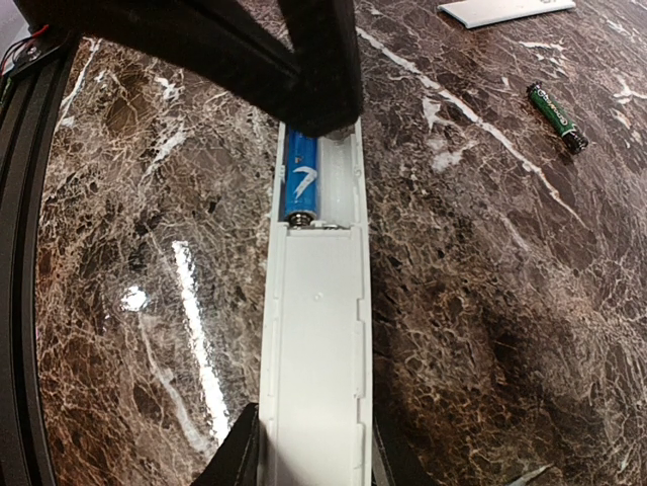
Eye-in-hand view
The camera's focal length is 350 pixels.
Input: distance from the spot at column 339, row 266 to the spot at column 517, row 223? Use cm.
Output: about 7.9 centimeters
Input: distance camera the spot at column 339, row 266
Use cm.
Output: about 9.5 centimeters
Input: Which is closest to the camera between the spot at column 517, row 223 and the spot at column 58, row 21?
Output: the spot at column 58, row 21
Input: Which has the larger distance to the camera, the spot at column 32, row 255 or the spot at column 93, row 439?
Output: the spot at column 32, row 255
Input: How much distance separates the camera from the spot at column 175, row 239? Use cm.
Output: about 12.9 centimeters
